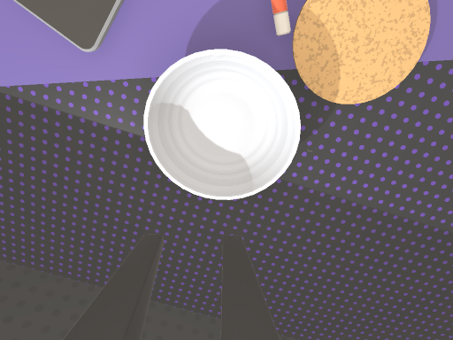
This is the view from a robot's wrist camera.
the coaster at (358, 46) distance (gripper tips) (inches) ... 7.3
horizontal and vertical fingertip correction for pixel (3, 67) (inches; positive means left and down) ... [+6.6, -1.2]
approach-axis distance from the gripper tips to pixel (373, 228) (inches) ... 5.8
